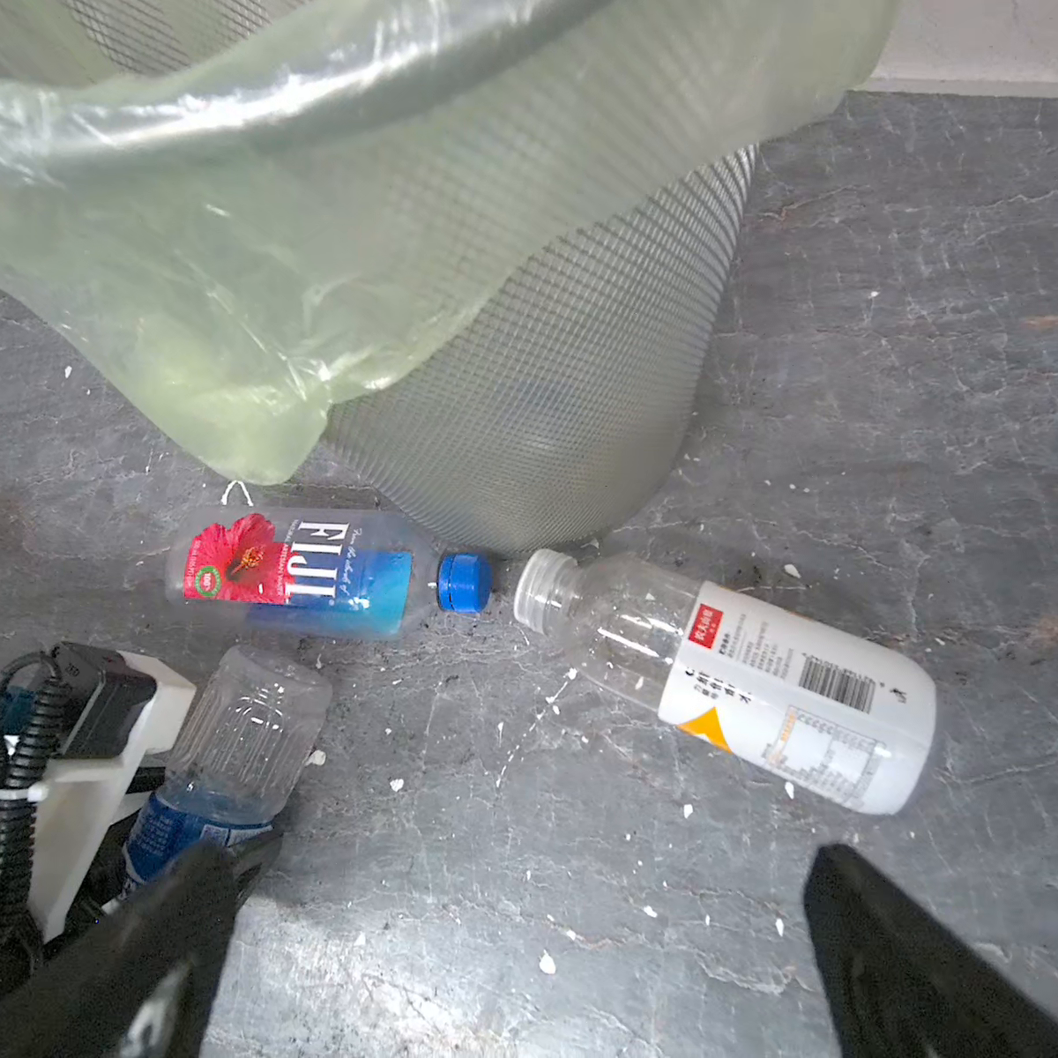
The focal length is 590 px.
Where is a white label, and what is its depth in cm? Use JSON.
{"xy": [746, 676], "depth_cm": 25.1}
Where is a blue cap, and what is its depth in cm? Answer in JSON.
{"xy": [465, 584], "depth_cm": 31.1}
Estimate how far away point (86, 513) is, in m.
0.427
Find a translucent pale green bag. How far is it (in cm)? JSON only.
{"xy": [223, 276], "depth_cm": 11.3}
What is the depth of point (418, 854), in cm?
31.5
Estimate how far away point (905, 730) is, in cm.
23.2
